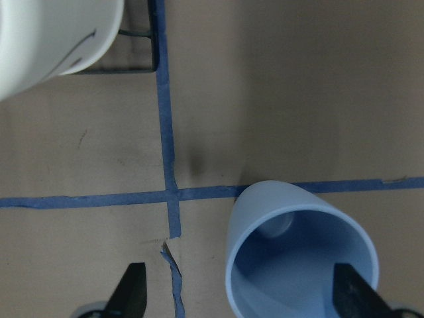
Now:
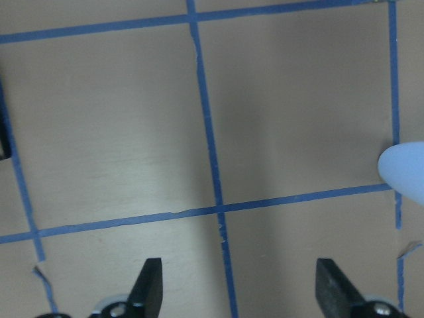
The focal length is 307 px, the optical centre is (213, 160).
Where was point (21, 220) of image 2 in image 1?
[157, 172]
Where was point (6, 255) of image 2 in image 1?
[127, 223]
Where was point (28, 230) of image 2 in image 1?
[164, 188]
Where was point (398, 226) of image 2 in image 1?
out of view
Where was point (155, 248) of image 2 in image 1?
hidden
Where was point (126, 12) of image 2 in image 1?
out of view
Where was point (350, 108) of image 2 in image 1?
out of view
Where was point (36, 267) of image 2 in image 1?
[167, 246]
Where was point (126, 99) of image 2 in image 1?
out of view
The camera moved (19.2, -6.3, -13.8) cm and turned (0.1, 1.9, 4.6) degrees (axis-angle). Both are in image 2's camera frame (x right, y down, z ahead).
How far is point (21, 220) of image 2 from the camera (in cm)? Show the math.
Same point in image 1: (157, 172)
Lens distortion: small
Without the rotation = (157, 172) rotated by (-0.1, -1.9, -4.6) degrees = (148, 178)
Disparity in x = 148 - 21 = 127 px
Pixels from centre = 148 - 213 = -65 px
Depth = (focal length * move right - pixels from centre * move ahead) / disparity = (307 * 19.2 - (-65) * (-13.8)) / 127 = (5894.4 - 897) / 127 = 4997.4 / 127 = 39.3 cm
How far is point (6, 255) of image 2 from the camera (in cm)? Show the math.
Same point in image 1: (127, 223)
Lens distortion: small
Without the rotation = (127, 223) rotated by (-0.1, -1.9, -4.6) degrees = (121, 231)
Disparity in x = 121 - 6 = 115 px
Pixels from centre = 121 - 213 = -92 px
Depth = (focal length * move right - pixels from centre * move ahead) / disparity = (307 * 19.2 - (-92) * (-13.8)) / 115 = (5894.4 - 1269.6) / 115 = 4624.8 / 115 = 40.2 cm
